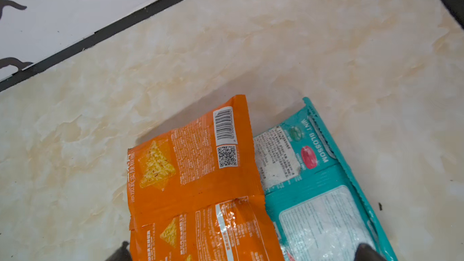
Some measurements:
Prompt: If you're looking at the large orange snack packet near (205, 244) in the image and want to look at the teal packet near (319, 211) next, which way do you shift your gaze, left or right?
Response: Right.

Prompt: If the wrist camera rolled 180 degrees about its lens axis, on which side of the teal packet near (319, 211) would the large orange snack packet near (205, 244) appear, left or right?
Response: Right.

